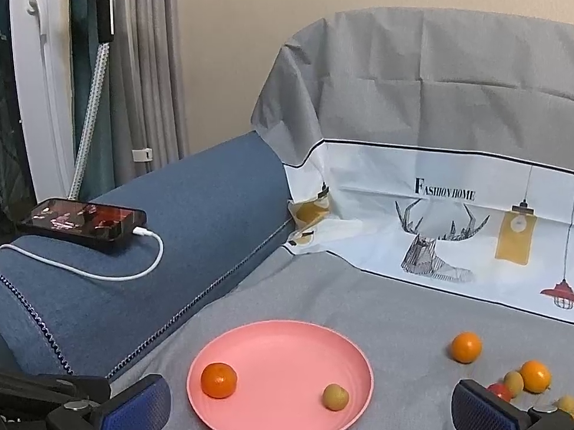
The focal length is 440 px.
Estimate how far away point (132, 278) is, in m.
0.423
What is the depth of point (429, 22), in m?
0.700
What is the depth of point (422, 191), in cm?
79.1
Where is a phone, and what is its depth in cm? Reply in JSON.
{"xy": [91, 224], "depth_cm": 46.1}
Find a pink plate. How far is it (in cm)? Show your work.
Pixel: (284, 362)
Edges: (187, 385), (372, 385)
Apparent size = 372 - 187 = 185 px
Real size ≈ 20.2 cm
Distance = focal length · real size / apparent size = 440 · 20.2 / 185 = 48.0 cm
